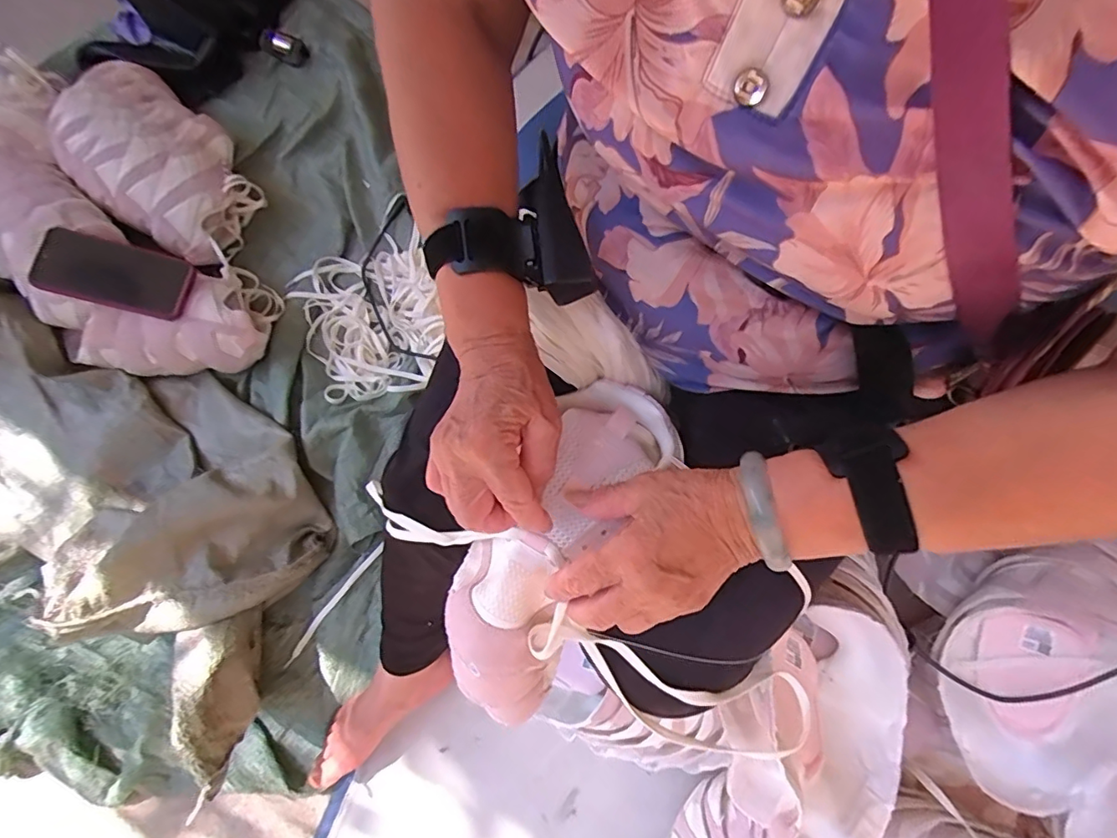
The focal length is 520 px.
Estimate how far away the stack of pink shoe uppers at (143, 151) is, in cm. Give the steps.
Endpoints: (58, 95), (241, 238)
True size ≈ 34.7 cm
Size in the image = √((241 − 58)² + (238 − 95)²) = 232 px
Distance from the camera = focal length × true size ÷ size in the image = 520 × 34.7 ÷ 232 = 77.8 cm
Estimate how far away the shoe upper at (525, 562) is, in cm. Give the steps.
Endpoints: (637, 390), (467, 696)
True size ≈ 25.0 cm
Size in the image = √((637 − 467)² + (696 − 390)²) = 350 px
Distance from the camera = focal length × true size ÷ size in the image = 520 × 25.0 ÷ 350 = 37.1 cm
